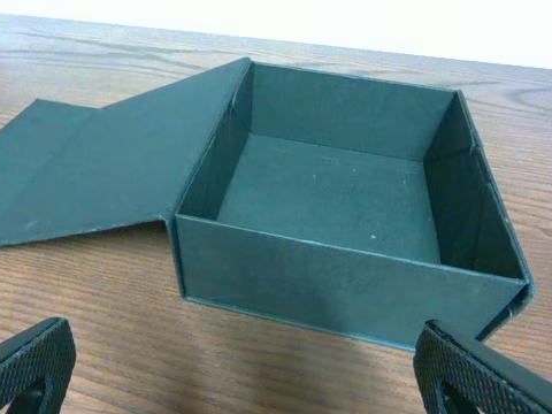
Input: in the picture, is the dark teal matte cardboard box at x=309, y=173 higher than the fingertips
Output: yes
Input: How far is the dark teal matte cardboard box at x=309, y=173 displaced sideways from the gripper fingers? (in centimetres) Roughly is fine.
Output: right by 6cm
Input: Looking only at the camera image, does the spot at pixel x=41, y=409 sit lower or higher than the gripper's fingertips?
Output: lower
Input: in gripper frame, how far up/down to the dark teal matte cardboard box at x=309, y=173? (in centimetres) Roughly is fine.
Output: down by 5cm
